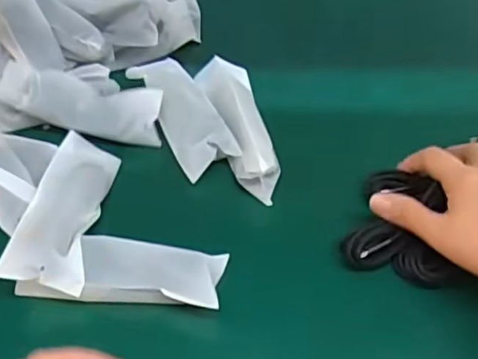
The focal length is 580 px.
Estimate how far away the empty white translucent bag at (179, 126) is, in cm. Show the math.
Edges: (132, 67), (199, 178)
Actual size ≈ 11.9 cm
Apparent size = √((199 − 132)² + (178 − 67)²) = 130 px
Distance = focal length × actual size / apparent size = 580 × 11.9 / 130 = 53.1 cm
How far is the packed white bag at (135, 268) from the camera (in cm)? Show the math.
Edges: (16, 284), (217, 295)
Actual size ≈ 14.9 cm
Apparent size = √((217 − 16)² + (295 − 284)²) = 201 px
Distance = focal length × actual size / apparent size = 580 × 14.9 / 201 = 43.0 cm
